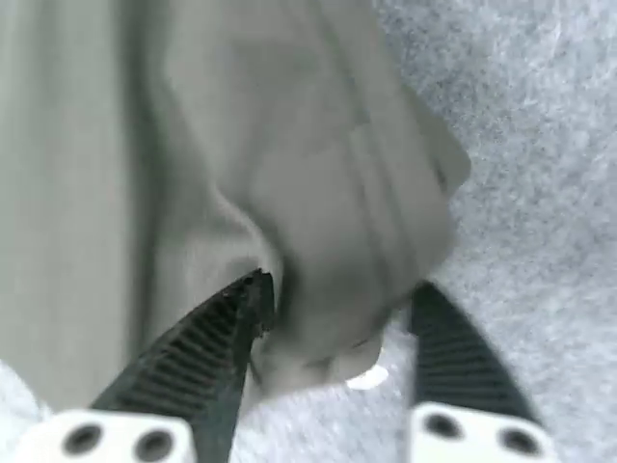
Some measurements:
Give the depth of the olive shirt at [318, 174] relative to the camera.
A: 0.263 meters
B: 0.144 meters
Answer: B
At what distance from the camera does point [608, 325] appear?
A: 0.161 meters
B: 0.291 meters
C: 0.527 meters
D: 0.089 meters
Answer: A
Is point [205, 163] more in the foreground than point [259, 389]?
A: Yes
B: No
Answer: A
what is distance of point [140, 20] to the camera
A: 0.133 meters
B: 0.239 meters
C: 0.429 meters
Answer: A
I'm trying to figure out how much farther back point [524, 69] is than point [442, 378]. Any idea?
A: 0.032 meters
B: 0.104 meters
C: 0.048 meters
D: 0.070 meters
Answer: C
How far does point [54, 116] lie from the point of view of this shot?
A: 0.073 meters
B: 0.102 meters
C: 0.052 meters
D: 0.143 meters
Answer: D
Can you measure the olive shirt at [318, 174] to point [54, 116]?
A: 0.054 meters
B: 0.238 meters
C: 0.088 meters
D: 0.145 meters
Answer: C
